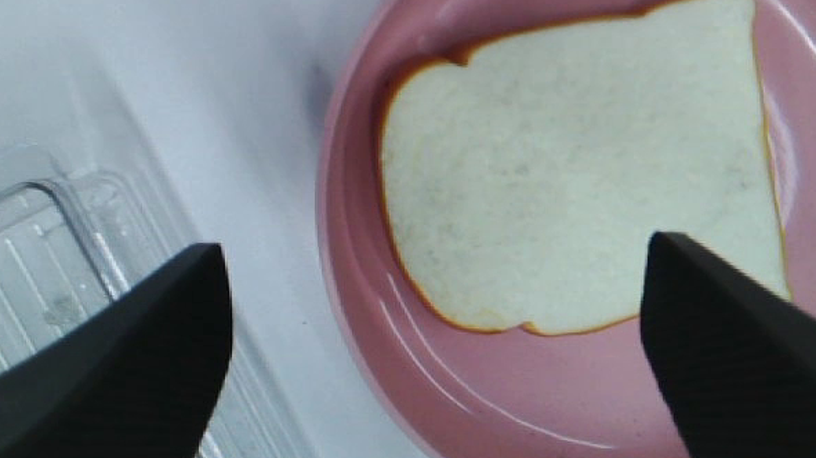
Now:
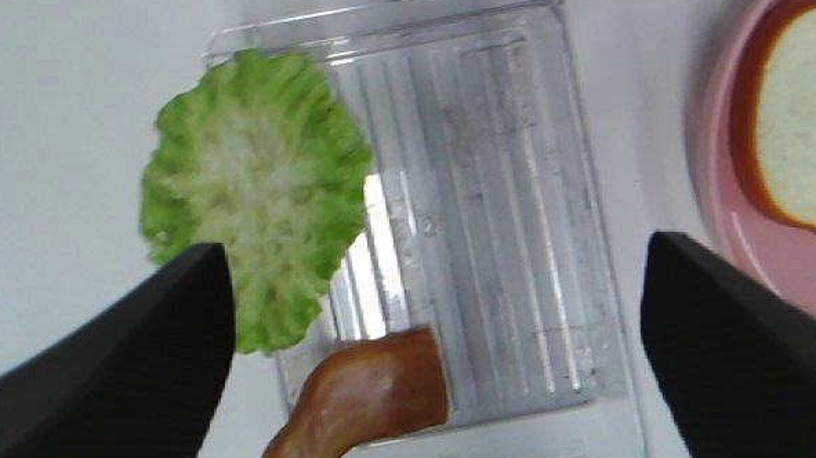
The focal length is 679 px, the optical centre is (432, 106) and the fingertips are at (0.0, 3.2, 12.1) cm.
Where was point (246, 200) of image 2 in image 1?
out of view
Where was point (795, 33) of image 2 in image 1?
[402, 110]
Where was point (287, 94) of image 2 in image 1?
out of view
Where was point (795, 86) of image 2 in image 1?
[422, 171]
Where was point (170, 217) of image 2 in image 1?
out of view
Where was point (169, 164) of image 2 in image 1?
out of view
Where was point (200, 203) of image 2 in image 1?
out of view
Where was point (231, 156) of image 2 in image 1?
out of view
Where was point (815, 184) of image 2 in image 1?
[481, 281]
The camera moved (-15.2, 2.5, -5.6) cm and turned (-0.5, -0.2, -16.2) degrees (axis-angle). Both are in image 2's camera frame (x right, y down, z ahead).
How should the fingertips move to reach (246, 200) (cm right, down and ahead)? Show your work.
In image 1: out of view, so can't triangulate
Estimated depth ~ 24.4 cm
Right of the camera = (x - centre x) * depth / focal length = (246 - 432) * 24.4 / 679 = -6.7 cm
Down from the camera = (y - centre y) * depth / focal length = (200 - 106) * 24.4 / 679 = 3.4 cm
Offset = (right, down, depth) - fingertips = (-6.7, 3.4, 24.4) - (0.0, 3.2, 12.1) = (-6.7, 0.2, 12.3) cm
Between the fingers? no
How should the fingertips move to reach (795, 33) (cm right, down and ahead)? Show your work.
In image 1: (402, 110)
Lens distortion: small
Corrected for the turn = (402, 110) rotated by (0.5, 0.2, 16.2) degrees = (405, 96)
Disparity in x = 405 - 795 = -390 px
Pixels from centre = 405 - 432 = -27 px
Depth = (focal length * move right - pixels from centre * move ahead) / disparity = (679 * (-15.2) - (-27) * (-5.6)) / (-390) = (-10320.8 - 151.2) / (-390) = -10472 / (-390) = 26.9 cm
Right of the camera ~ 14.2 cm
Down from the camera ~ -2.8 cm
Offset = (right, down, depth) - fingertips = (14.2, -2.8, 26.9) - (0.0, 3.2, 12.1) = (14.2, -6.0, 14.8) cm
Between the fingers? no
